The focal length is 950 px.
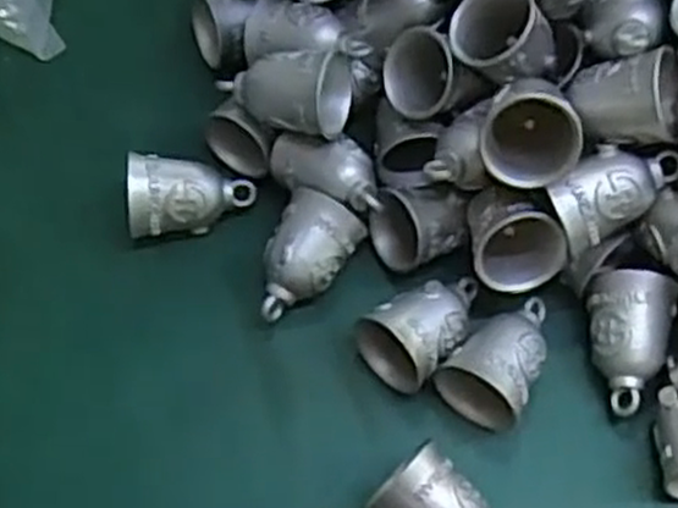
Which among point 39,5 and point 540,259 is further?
point 39,5

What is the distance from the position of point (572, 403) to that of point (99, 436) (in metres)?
0.134

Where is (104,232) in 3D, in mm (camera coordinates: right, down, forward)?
(-73, -7, 291)

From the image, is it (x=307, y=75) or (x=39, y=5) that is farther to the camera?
(x=39, y=5)

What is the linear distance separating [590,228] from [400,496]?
8.4 cm

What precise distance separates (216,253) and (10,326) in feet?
0.212

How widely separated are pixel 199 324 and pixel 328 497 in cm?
6.3

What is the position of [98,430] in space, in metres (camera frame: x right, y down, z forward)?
(-0.068, 0.050, 0.267)

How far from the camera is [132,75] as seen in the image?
12.43 inches

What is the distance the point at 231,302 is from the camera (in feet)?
0.925

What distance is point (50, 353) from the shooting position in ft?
0.899

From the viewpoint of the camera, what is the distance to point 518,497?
0.853 feet

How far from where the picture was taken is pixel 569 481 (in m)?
0.261

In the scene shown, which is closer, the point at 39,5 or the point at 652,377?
the point at 652,377

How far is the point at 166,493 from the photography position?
0.851 feet

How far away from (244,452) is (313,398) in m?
0.024

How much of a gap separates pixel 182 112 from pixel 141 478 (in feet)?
0.387

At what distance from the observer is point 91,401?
270mm

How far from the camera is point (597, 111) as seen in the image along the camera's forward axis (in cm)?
24.8

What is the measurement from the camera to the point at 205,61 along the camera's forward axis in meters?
0.315

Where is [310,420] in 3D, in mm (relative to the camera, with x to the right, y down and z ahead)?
(-8, 47, 267)
